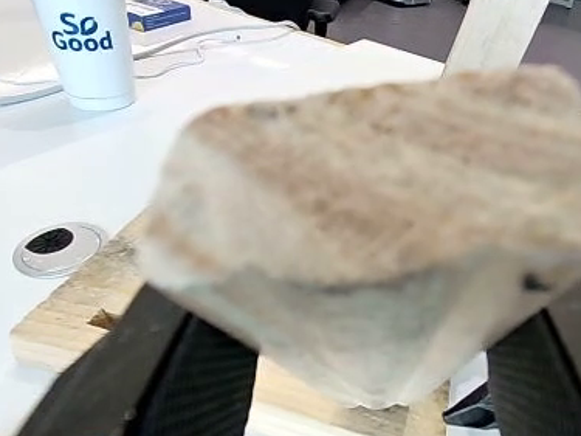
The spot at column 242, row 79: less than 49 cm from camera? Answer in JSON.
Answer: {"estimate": false}
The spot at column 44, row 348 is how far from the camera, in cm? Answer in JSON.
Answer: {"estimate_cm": 28.1}
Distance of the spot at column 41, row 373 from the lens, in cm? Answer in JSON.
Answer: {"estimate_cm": 28.8}
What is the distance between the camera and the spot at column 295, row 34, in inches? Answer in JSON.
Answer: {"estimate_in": 32.1}
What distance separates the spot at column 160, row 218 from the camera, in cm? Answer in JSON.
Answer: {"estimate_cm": 6.2}
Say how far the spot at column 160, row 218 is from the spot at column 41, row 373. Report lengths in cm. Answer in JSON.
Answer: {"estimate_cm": 27.1}
